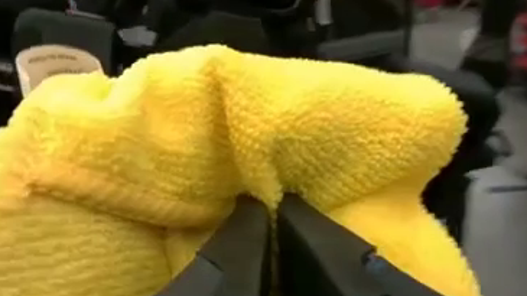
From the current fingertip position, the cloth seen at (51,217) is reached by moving 5 centimetres to the left, 1 centimetre up and 2 centimetres back.
